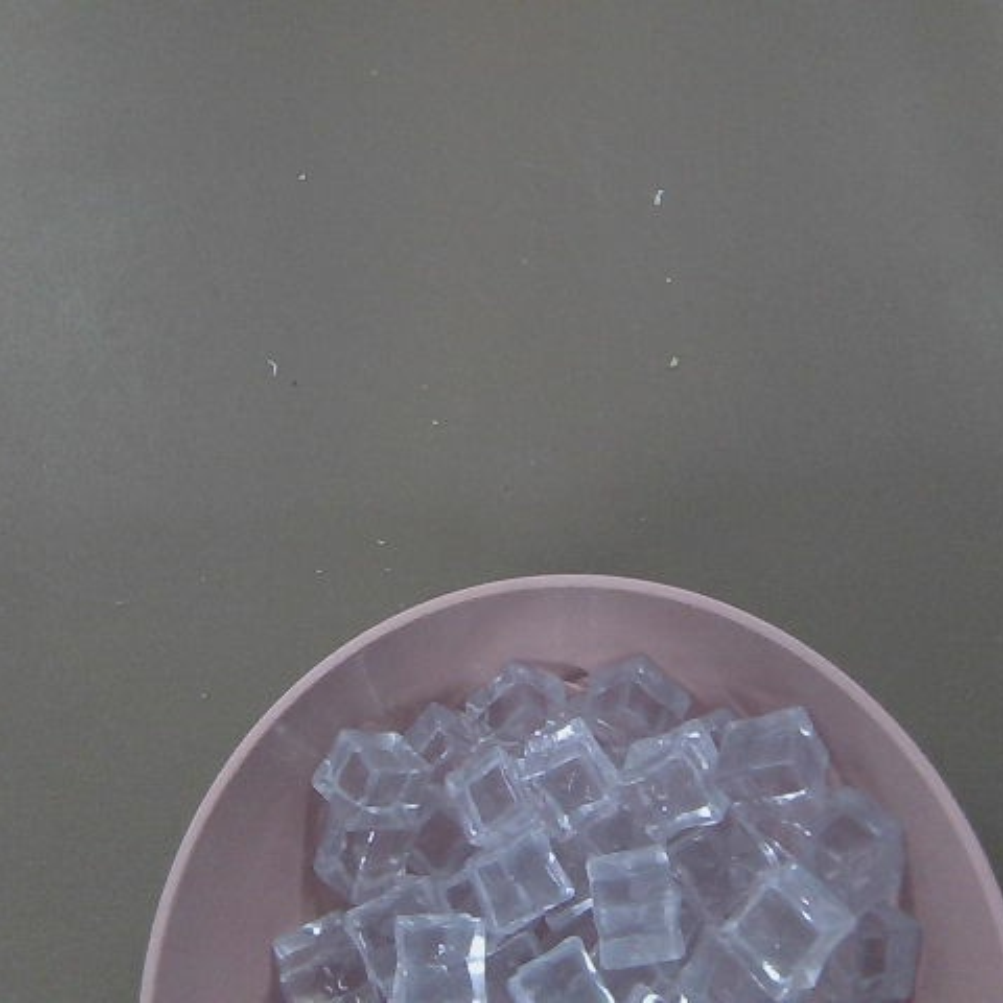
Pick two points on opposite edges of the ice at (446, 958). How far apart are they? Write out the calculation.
Real size ≈ 2.2 cm
Endpoints: (398, 958), (483, 958)
Size in the image = 483 − 398 = 85 px
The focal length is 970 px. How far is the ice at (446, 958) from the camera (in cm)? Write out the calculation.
Distance from the camera = focal length × real size ÷ size in the image = 970 × 2.2 ÷ 85 = 25.1 cm
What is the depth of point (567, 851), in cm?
26.2
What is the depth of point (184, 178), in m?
0.41
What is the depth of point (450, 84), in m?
0.41
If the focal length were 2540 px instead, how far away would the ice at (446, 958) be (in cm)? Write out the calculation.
Distance from the camera = focal length × real size ÷ size in the image = 2540 × 2.2 ÷ 85 = 65.7 cm
